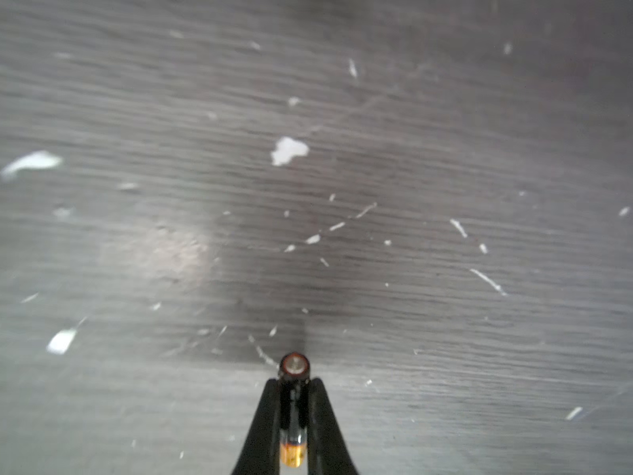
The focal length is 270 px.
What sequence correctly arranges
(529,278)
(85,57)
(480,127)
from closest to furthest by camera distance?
(85,57), (480,127), (529,278)

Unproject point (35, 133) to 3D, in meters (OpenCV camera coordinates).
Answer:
(-0.080, -0.028, 0.068)

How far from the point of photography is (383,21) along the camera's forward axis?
0.074 meters

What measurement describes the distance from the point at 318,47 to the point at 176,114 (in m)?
0.044

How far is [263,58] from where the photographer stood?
0.237ft

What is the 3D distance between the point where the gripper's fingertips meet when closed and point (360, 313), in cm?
3.7

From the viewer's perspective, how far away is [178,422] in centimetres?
11.1

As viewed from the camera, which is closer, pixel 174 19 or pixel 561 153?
pixel 174 19

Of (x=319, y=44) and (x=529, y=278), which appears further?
(x=529, y=278)

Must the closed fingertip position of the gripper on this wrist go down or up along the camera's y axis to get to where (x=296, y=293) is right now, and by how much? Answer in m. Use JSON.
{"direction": "up", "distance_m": 0.032}

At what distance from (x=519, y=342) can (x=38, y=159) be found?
0.615 feet

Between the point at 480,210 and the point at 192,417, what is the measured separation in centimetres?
13.9

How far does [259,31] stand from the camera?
2.76 inches

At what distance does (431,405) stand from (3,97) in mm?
187

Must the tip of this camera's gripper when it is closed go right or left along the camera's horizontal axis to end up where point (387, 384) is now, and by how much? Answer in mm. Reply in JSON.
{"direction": "right", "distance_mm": 40}

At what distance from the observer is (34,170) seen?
71mm

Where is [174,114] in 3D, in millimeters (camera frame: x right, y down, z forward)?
(-41, -33, 73)

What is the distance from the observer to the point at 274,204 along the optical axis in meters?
0.086

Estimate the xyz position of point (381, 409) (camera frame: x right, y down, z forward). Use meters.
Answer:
(0.029, 0.074, 0.125)

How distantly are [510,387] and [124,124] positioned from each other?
0.184 m

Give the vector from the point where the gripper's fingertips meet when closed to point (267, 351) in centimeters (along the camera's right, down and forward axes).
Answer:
(-1.0, -0.9, 1.2)

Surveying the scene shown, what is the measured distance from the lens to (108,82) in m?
0.068

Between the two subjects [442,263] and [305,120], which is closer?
[305,120]

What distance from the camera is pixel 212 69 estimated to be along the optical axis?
0.071 metres

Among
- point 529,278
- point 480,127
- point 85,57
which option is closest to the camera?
point 85,57

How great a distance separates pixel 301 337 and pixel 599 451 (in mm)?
184

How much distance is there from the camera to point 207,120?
7.5 cm
